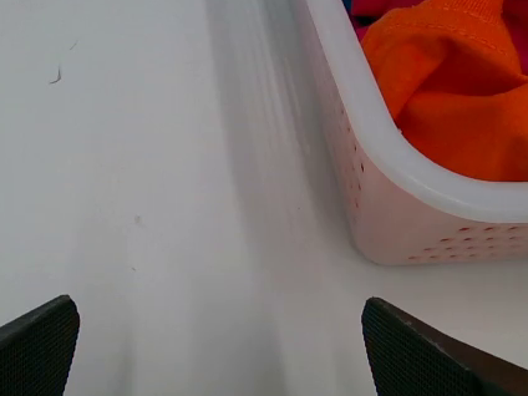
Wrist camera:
<question>To drop the white basket near x=400, y=214 out of the shot soonest, which way should the camera pan, left or right?</question>
<answer>Left</answer>
<question>Suppose the cloth near x=491, y=122 and a cup placed at the exact middle of the image trade positions. Which way does the cup travel, right or left?</question>
<answer>Right</answer>
<question>Where should a text box go to avoid covering the white basket near x=400, y=214, left or right?</question>
<answer>Left</answer>
